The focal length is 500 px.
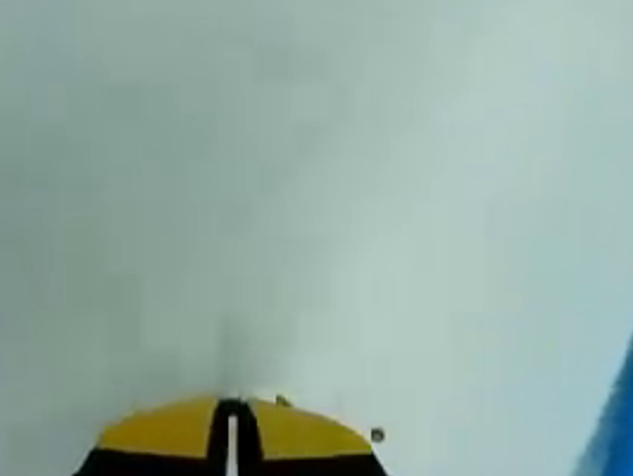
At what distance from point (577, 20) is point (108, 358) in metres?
0.212

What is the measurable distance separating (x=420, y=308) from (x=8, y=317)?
121 mm

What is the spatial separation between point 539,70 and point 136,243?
152 mm

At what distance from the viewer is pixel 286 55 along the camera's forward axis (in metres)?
0.146

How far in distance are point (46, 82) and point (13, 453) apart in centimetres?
11.4

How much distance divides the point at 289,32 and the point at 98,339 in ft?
0.355

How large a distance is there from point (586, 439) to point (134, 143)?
0.629 feet

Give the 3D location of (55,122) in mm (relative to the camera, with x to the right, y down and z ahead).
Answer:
(-75, -32, 129)

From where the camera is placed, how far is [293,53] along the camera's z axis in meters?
0.146

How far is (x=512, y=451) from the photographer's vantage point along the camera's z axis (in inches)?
6.13

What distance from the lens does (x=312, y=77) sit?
5.80 inches

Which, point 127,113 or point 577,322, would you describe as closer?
point 127,113

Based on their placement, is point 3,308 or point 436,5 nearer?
point 3,308

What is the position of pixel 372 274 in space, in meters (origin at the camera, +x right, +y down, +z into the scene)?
(0.017, 0.011, 0.148)

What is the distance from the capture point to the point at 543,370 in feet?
0.524

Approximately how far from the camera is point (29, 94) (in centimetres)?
12.7

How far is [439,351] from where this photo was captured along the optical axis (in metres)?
0.151

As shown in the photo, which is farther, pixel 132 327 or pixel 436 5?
pixel 436 5

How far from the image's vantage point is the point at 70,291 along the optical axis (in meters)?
0.130

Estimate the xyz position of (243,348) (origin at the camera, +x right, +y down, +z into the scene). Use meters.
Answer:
(-0.020, 0.032, 0.140)

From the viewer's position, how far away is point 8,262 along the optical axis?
12.5 cm
